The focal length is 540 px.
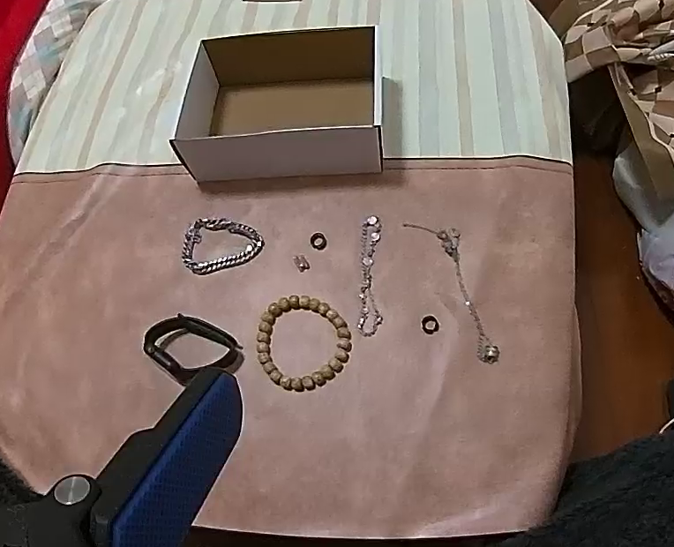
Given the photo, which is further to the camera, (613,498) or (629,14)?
(629,14)

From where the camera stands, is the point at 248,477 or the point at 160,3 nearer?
the point at 248,477

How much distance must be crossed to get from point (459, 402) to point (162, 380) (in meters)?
0.245

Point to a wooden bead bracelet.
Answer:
(304,342)

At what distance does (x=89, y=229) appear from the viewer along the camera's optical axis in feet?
1.658

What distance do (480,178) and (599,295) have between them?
51.9 cm

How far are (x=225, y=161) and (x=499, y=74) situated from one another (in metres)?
0.289

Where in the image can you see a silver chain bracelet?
(221, 245)

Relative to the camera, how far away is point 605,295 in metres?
0.858

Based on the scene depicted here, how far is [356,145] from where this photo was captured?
1.466 ft

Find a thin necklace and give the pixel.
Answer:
[468,303]

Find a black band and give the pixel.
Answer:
(190, 348)

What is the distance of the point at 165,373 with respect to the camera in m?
0.445

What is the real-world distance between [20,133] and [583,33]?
0.862m

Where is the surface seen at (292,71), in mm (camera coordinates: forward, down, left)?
(526, -201, 51)

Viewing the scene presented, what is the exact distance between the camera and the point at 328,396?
42.2cm

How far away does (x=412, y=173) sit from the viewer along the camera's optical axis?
0.484 metres

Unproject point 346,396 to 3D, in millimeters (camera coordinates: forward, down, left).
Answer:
(420, 96, -5)

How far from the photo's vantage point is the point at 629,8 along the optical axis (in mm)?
704

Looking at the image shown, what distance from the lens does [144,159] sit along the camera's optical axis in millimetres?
528

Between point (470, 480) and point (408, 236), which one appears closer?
point (470, 480)

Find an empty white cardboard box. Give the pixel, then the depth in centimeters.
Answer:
(288, 154), 46.5 centimeters
